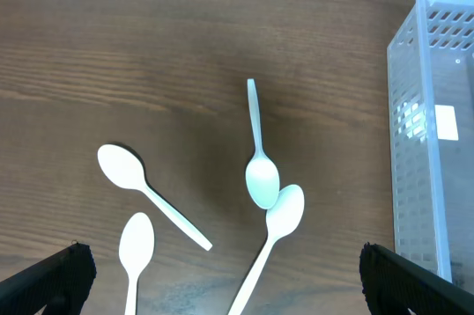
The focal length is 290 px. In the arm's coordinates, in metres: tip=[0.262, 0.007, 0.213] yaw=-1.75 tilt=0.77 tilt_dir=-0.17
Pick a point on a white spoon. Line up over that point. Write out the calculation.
White spoon: pixel (261, 174)
Going straight down, the gripper lands at: (224, 254)
Offset right in the picture: about 0.040 m
Offset up in the picture: about 0.086 m
Picture right, in the arm's axes = (cos(yaw), sin(yaw)) = (cos(-1.75), sin(-1.75)) = (-0.178, -0.984)
Picture up, in the arm's axes = (-sin(yaw), cos(yaw)) = (0.984, -0.178)
Move = offset right * picture right + offset up * picture up = 0.040 * (-0.178, -0.984) + 0.086 * (0.984, -0.178) = (0.078, -0.055) m
Target = tip + move = (0.262, 0.007) + (0.078, -0.055) = (0.340, -0.048) m
Distance to move = sqrt(0.078^2 + (-0.055)^2) = 0.095 m
Lined up before moving (within 0.02 m)? 0.095 >= 0.02, so no
